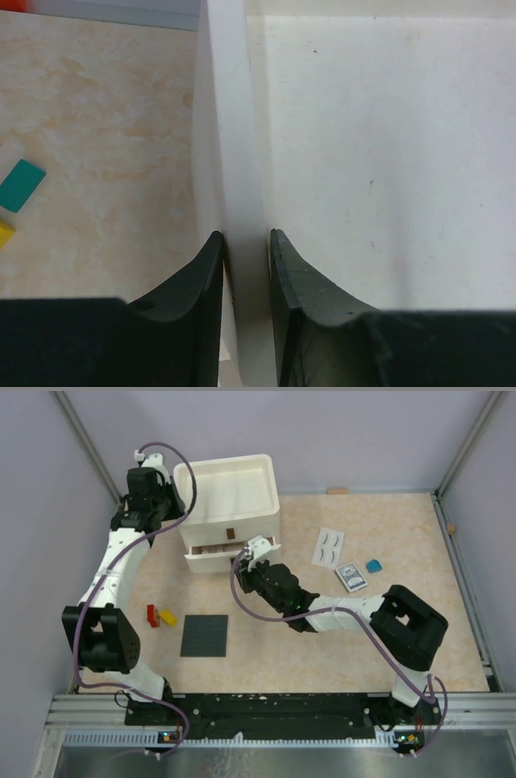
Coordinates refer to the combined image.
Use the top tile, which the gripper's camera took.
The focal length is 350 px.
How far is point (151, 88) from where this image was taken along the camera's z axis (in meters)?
0.400

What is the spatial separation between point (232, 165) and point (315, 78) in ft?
0.247

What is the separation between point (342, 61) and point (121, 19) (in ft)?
1.118

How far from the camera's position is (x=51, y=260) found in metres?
0.348

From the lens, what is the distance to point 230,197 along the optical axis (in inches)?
5.03

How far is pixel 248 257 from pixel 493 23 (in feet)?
0.645

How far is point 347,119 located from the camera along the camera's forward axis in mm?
174

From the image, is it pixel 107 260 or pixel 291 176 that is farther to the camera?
pixel 107 260

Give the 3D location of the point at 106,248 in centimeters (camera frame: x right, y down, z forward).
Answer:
(-16.0, 5.8, 36.1)

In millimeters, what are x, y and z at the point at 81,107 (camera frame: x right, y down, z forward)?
(-197, -95, 380)

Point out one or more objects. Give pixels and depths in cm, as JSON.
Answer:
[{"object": "green brick", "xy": [18, 183], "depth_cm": 34.5}]

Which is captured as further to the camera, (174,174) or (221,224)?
(174,174)

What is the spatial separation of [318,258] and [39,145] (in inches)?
13.42

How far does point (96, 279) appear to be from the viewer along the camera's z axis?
1.162 ft

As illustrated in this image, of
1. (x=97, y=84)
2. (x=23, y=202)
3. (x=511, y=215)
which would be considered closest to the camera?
(x=511, y=215)

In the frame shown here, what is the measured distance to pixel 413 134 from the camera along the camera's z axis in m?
0.180

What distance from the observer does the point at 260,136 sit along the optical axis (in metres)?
0.163

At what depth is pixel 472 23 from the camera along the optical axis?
196 millimetres
